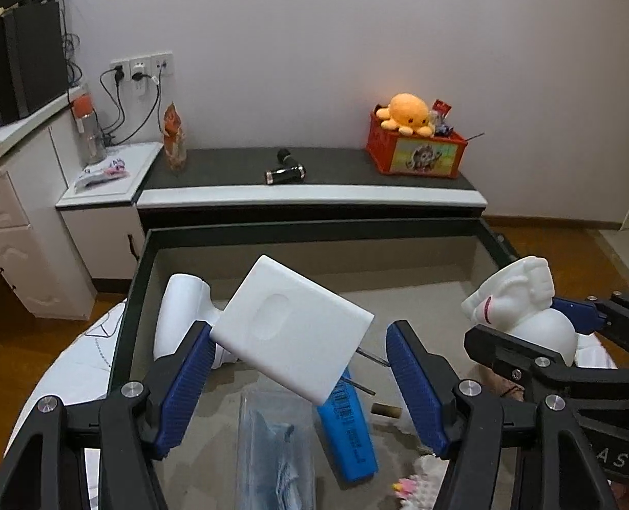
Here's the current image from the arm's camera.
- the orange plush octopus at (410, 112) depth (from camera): 36.8 inches
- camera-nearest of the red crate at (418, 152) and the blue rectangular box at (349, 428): the blue rectangular box
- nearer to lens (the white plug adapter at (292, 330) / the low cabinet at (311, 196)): the white plug adapter
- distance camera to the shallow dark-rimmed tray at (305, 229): 9.3 inches
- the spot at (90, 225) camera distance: 32.5 inches
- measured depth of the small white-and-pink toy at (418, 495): 4.8 inches
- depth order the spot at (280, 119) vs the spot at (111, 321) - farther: the spot at (280, 119)
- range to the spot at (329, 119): 44.0 inches
